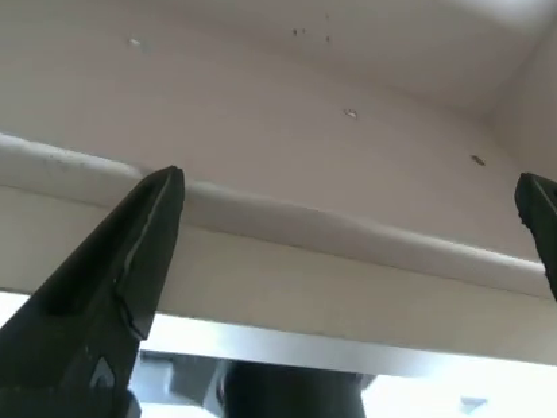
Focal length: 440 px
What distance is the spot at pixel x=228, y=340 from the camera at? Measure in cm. 13.3
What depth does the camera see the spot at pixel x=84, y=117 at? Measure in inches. 5.7
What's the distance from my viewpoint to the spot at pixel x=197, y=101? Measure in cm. 17.4
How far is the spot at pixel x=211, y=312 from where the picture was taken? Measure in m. 0.129
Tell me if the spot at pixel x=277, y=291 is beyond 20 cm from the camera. No.
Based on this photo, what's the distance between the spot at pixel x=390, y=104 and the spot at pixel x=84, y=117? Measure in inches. 6.0
